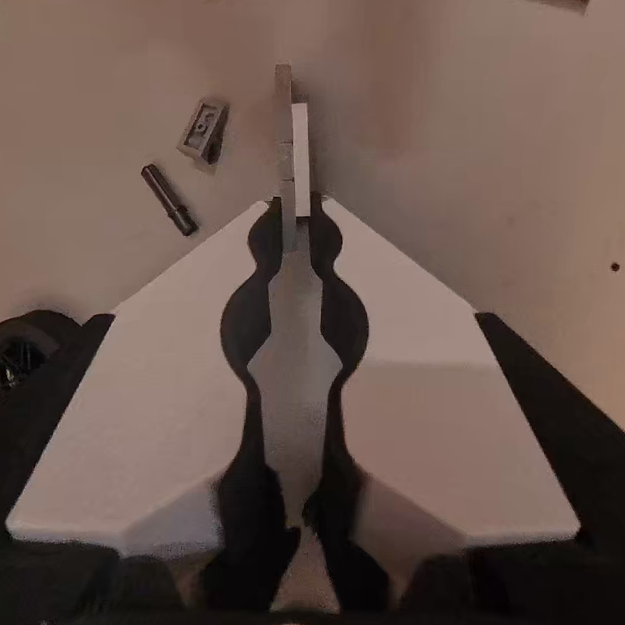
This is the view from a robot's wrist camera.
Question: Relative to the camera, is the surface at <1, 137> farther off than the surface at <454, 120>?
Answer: yes

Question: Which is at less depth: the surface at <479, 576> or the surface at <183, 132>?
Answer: surface at <479, 576>

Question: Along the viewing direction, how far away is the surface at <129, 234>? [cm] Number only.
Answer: 18.1

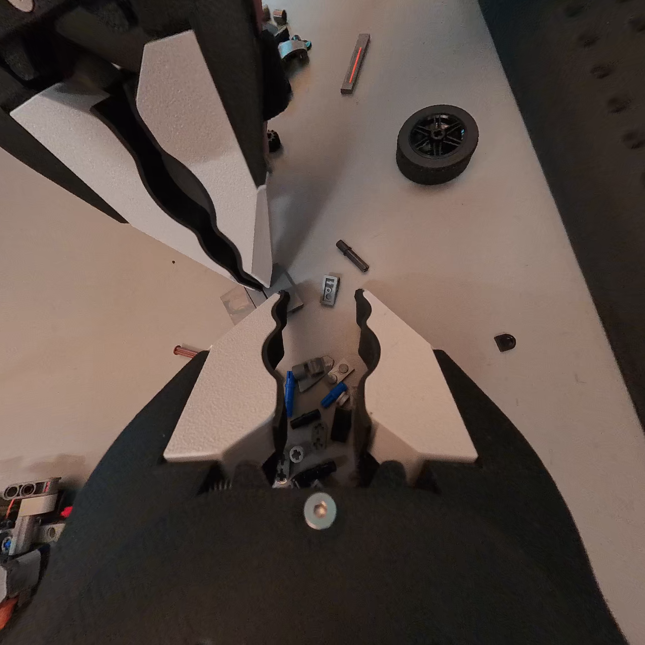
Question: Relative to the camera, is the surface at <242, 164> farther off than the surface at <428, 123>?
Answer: no

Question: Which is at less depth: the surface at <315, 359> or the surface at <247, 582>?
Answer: surface at <247, 582>

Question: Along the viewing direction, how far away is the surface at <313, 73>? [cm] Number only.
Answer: 19.5

